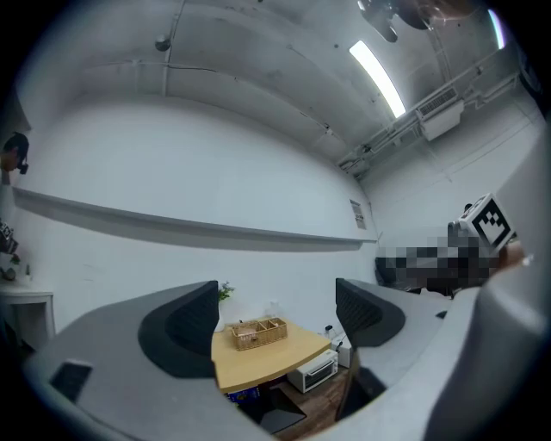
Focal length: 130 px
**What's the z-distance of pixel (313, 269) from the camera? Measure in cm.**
Pixel (313, 269) sits about 140.0 centimetres away.

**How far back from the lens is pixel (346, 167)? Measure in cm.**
The depth is 256.7 centimetres.

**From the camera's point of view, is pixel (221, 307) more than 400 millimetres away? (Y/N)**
Y

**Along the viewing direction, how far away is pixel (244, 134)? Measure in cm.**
Depth: 139.2 centimetres.

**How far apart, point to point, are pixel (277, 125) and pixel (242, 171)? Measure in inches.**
Roughly 46.0 inches.

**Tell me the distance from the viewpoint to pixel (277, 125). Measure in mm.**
Looks like 1721 millimetres.

